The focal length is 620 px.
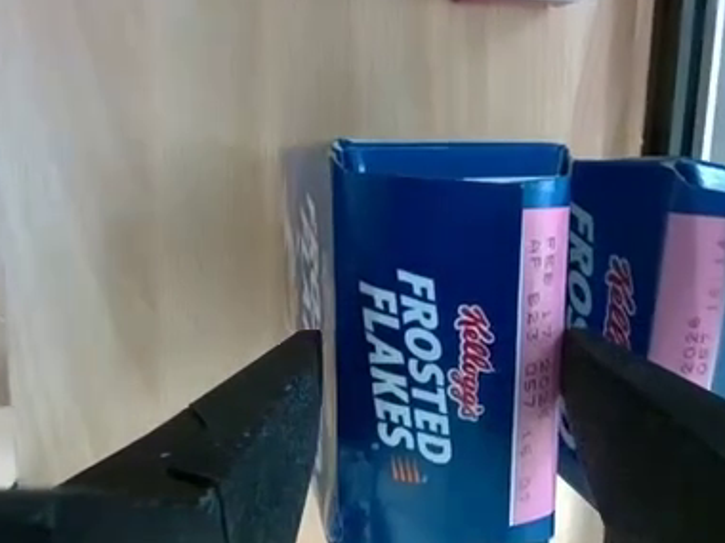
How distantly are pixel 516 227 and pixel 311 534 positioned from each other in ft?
0.771

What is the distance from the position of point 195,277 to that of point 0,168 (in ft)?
0.216

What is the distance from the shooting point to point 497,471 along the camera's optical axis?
10.1 centimetres

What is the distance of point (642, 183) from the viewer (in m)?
0.115

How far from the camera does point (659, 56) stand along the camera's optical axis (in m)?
0.281

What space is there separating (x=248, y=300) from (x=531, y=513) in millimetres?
134

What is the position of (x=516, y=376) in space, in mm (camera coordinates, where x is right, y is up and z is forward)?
(25, -17, 98)

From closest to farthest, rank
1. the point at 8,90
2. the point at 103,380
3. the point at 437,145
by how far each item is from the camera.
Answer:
the point at 437,145, the point at 8,90, the point at 103,380

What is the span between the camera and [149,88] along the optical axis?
19.7cm

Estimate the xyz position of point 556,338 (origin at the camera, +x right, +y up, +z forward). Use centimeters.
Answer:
(3.2, -1.1, 10.0)

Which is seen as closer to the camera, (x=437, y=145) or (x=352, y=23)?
(x=437, y=145)

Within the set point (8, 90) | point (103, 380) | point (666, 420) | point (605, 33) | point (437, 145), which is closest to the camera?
point (666, 420)

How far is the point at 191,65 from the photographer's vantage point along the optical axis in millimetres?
198

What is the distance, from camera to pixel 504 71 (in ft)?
0.733

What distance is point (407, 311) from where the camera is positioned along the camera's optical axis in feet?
0.313

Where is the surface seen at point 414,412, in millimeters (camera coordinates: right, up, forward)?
(8, -22, 99)

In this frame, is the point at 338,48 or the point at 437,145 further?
the point at 338,48

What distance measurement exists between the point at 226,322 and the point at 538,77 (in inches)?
5.70

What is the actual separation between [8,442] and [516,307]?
23.1 cm

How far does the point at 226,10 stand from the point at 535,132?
4.64 inches

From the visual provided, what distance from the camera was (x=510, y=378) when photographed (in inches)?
3.87

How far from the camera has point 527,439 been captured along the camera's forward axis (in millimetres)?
101

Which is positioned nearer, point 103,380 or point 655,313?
point 655,313
